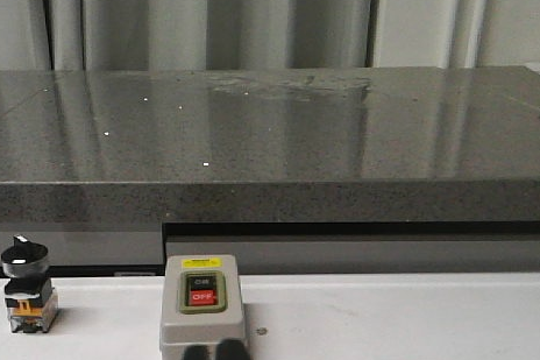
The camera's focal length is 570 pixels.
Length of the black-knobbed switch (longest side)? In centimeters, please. 7.5 centimetres.
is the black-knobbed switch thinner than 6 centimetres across Yes.
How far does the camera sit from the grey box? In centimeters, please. 38.7 centimetres.
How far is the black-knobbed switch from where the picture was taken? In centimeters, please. 43.5 centimetres.
